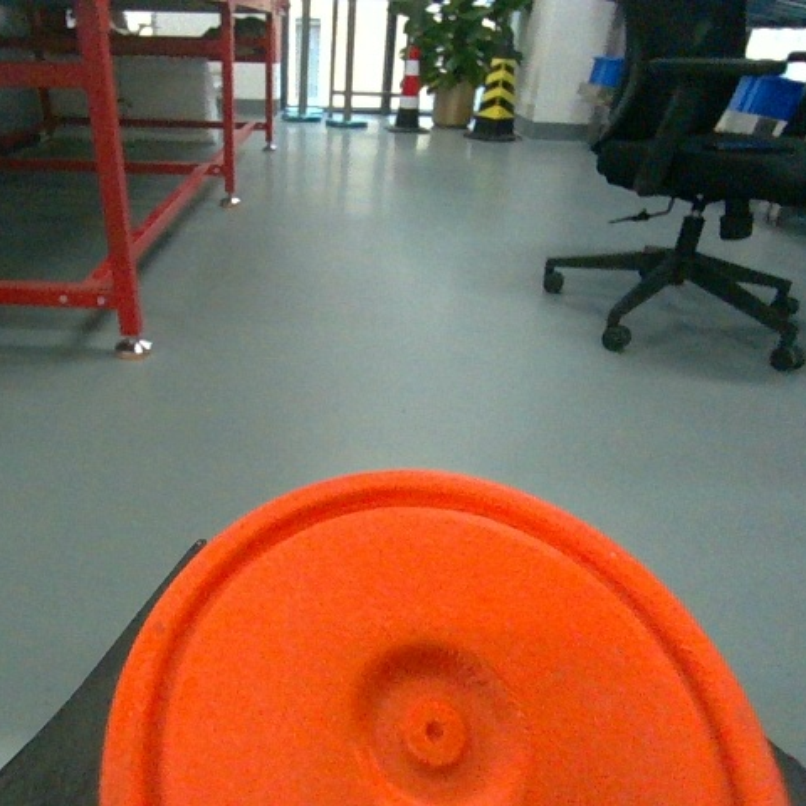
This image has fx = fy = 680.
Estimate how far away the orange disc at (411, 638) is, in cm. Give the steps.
Real size ~ 6.1 cm
Edges: (136, 638), (707, 638)
Size in pixels = 707 - 136 = 571 px
Depth = focal length * real size / size in pixels = 680 * 6.1 / 571 = 7.3 cm
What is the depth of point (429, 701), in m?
0.073
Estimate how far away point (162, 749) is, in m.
0.072
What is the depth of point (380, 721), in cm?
7.3
